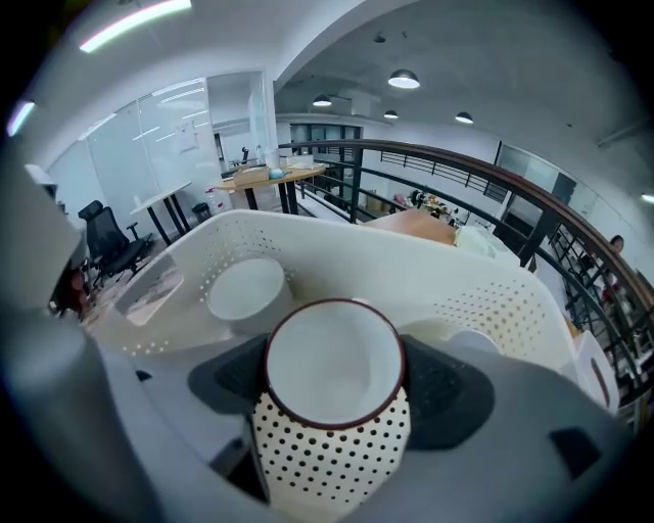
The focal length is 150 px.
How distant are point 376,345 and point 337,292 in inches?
4.02

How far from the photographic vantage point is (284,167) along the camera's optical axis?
4.039 feet

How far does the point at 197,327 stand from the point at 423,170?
6.633 m

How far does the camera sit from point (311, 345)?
0.267 feet

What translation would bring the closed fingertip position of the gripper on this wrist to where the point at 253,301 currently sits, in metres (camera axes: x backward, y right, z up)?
(-0.017, -0.063, 0.017)

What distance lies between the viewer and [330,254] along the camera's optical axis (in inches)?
5.87

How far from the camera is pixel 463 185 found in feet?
12.614

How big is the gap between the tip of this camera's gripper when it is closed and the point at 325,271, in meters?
0.070

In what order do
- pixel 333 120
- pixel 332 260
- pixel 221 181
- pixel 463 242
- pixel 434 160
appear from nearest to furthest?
pixel 332 260
pixel 463 242
pixel 434 160
pixel 221 181
pixel 333 120

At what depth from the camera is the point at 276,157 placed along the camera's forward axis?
40.23 inches

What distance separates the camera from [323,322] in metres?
0.089

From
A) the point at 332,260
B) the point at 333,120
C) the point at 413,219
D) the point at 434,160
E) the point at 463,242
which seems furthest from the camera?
the point at 333,120

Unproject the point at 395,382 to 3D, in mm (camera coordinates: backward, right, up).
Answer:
(-64, 32, -63)

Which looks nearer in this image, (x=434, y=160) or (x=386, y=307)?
(x=386, y=307)

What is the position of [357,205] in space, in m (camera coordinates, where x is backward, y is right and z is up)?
(-1.355, 0.211, 0.501)

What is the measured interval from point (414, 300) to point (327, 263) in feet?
0.323

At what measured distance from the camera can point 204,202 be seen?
2039 mm

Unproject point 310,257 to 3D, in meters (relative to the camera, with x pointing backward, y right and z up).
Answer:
(-0.159, -0.025, 0.003)

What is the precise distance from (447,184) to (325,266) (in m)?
6.205

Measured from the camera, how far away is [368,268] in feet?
0.470

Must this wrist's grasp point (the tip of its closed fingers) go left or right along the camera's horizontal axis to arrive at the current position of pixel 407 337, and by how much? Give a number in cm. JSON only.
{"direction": "right", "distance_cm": 4.9}

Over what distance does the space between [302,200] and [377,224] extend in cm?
218.3

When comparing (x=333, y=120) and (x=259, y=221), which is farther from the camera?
(x=333, y=120)

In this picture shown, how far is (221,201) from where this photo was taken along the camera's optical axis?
2.202 meters

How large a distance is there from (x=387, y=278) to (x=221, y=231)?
189mm

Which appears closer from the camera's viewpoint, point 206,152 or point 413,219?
point 413,219

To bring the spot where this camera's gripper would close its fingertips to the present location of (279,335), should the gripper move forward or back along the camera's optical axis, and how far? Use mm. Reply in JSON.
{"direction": "back", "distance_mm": 25}
